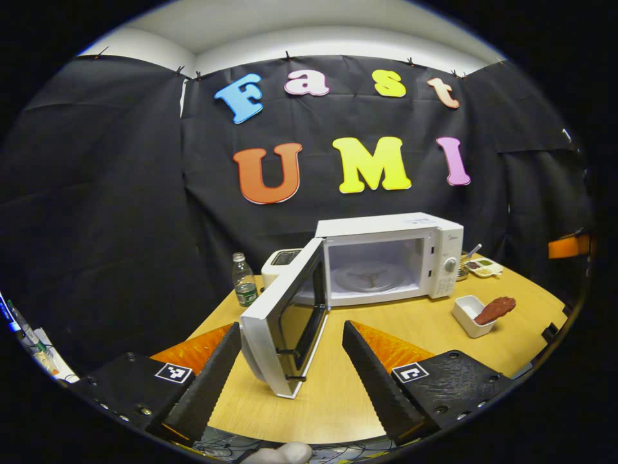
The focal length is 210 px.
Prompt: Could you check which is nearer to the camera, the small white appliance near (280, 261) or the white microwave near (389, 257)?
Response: The small white appliance

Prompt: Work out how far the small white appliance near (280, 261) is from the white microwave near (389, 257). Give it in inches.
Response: 14.7 inches

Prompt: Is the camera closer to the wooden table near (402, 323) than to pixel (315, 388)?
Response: No

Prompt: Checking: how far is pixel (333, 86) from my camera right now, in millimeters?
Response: 787 millimeters

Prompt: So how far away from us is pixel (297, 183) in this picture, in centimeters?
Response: 86.4 centimeters

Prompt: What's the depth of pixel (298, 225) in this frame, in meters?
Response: 0.888 meters

